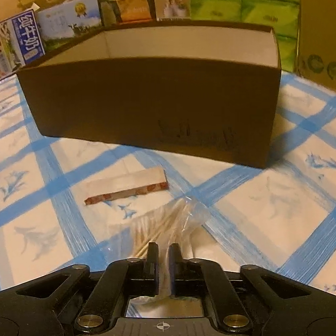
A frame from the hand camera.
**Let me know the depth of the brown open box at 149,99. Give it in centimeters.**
approximately 25.6 cm

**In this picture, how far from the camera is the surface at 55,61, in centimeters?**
approximately 35.9 cm

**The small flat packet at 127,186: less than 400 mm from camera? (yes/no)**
yes

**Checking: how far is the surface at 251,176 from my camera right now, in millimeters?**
approximately 257 mm

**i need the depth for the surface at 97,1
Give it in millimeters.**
approximately 684 mm

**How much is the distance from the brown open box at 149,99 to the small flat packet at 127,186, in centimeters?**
approximately 9.4 cm

